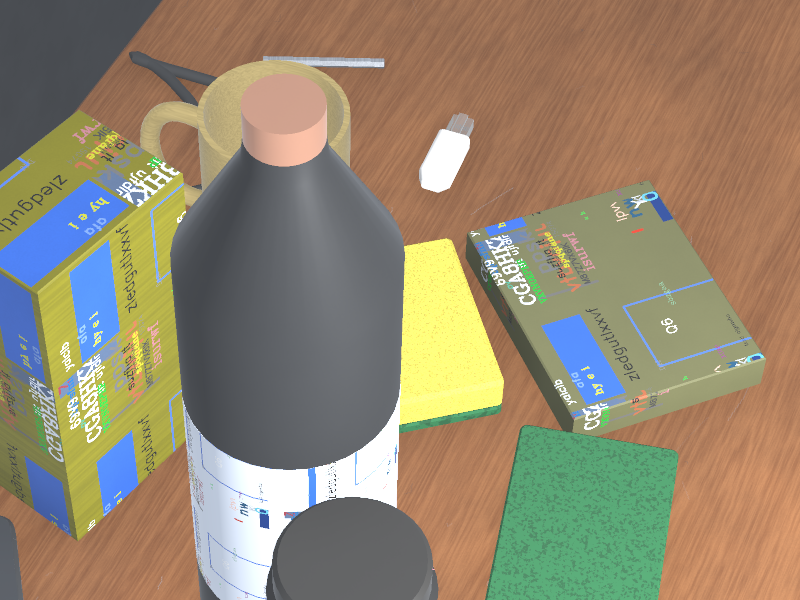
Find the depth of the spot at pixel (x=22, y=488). 101.1 centimeters or so.
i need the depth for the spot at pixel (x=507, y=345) 108.9 centimeters.
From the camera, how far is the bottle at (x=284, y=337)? 78.6 centimeters.
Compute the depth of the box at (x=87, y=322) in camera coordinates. It's 91.5 centimeters away.
